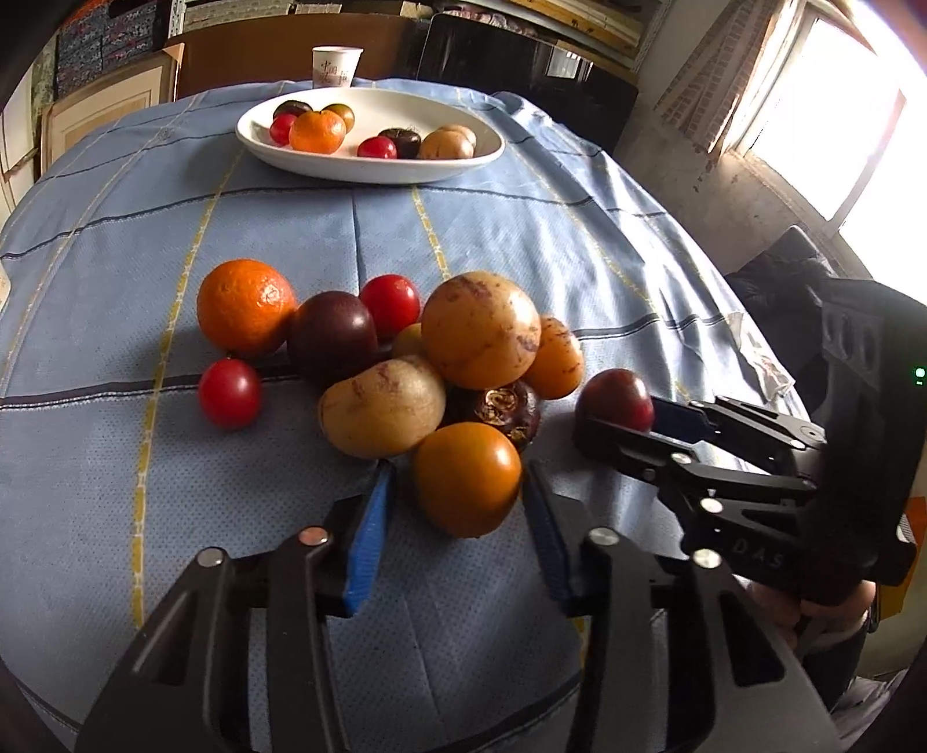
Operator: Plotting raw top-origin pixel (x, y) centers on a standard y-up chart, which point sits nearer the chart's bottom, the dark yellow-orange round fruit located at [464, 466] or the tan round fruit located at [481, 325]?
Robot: the tan round fruit
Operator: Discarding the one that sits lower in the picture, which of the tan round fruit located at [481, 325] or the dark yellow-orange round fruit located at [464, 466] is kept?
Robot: the tan round fruit
